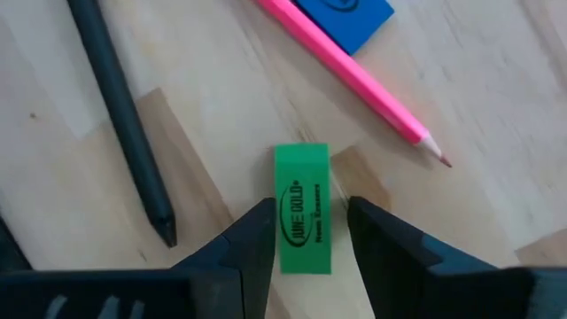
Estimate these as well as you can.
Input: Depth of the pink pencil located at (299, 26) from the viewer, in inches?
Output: 3.7 inches
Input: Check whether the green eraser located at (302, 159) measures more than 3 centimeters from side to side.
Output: no
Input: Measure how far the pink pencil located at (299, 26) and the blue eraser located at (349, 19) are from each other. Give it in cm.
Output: 1.6 centimeters
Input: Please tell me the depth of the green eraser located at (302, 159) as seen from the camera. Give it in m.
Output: 0.095 meters
